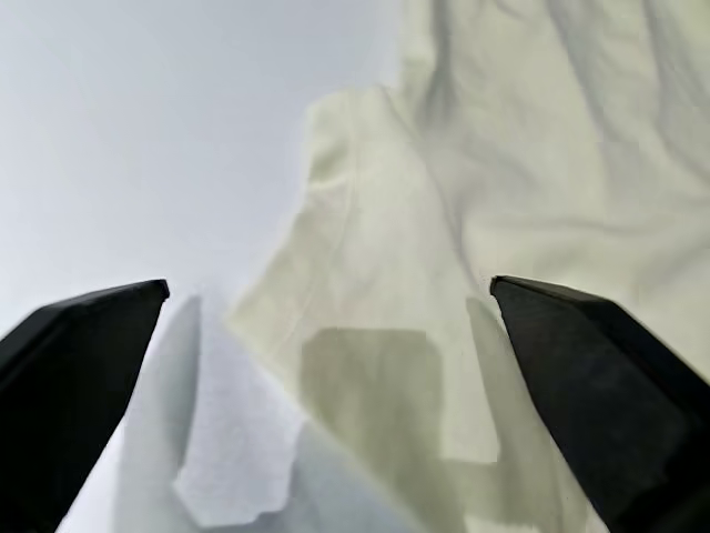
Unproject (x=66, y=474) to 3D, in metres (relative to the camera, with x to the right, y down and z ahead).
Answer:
(-0.054, 0.036, 0.062)

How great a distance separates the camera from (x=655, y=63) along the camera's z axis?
0.754ft

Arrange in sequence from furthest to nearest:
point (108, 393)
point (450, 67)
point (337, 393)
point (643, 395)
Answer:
point (450, 67) → point (337, 393) → point (108, 393) → point (643, 395)

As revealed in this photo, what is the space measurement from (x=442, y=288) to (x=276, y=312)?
2.44 inches

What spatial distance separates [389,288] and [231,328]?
0.190ft

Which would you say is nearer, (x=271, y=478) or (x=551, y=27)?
(x=271, y=478)

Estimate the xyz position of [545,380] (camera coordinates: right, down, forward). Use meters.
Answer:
(0.043, 0.022, 0.076)

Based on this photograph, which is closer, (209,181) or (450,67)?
(209,181)

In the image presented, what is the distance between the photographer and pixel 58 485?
2.37 inches

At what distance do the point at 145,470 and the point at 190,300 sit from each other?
0.05m

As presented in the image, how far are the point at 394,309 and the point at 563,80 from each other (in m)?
0.19

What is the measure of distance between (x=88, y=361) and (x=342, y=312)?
2.82 inches

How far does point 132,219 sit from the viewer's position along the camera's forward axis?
124 millimetres

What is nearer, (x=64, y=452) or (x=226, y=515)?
(x=64, y=452)

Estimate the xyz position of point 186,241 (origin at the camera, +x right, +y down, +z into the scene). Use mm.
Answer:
(-61, -15, 122)

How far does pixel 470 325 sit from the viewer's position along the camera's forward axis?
0.12 metres

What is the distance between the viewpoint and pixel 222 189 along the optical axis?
131mm

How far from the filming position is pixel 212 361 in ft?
0.36

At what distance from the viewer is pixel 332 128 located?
15.0cm

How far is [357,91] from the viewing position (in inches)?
6.29

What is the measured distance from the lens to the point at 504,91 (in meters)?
0.19

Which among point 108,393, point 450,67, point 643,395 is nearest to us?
point 643,395

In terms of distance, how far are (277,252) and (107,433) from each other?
0.236 ft
